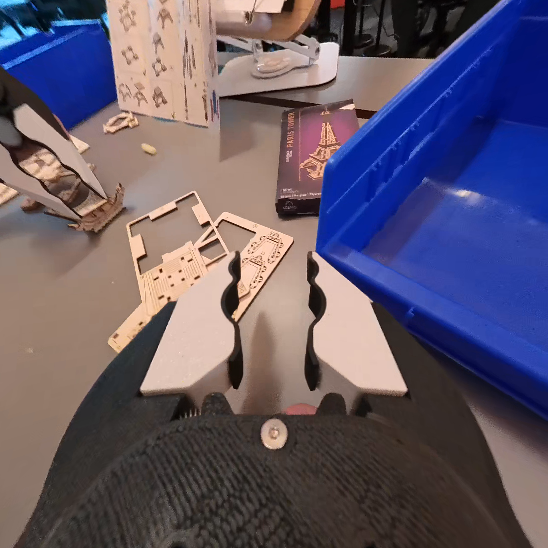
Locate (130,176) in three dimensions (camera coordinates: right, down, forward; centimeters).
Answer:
(-20.4, -13.9, 32.7)

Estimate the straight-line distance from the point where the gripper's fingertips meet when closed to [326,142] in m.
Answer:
0.18

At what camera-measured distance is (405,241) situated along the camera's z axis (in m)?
0.20

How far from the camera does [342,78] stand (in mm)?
366

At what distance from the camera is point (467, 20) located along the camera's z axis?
4.116ft

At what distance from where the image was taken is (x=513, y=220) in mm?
187

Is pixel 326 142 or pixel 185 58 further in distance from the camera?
pixel 185 58

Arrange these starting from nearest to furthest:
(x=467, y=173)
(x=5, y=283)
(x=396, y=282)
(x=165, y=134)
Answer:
(x=396, y=282)
(x=467, y=173)
(x=5, y=283)
(x=165, y=134)

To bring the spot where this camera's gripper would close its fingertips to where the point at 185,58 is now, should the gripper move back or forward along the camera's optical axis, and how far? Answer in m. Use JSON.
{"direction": "forward", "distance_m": 0.177}

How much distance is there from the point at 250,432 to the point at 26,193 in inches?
13.38

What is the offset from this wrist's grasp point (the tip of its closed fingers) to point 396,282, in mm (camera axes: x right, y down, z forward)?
(68, 19, -26)

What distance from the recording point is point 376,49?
6.075ft

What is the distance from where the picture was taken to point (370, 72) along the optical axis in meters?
0.36

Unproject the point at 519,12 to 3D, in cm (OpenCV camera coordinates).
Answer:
(20.5, -21.8, 19.2)

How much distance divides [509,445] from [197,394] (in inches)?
6.66

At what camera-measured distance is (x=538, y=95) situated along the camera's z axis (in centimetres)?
21.9

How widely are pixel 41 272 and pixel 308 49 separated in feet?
1.61

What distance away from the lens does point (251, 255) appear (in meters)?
0.21

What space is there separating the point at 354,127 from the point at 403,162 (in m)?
0.13

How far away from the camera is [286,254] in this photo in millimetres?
213

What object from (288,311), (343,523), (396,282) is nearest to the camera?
(343,523)

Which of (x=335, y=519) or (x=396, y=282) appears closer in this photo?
(x=335, y=519)

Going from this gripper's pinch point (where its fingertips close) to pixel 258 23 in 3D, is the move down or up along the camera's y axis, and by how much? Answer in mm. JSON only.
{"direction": "up", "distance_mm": 272}

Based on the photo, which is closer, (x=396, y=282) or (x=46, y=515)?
(x=46, y=515)

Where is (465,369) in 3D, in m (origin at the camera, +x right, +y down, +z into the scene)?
(0.120, 0.060, 0.144)

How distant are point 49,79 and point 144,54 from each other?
0.18 m

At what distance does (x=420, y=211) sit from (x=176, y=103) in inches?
15.85
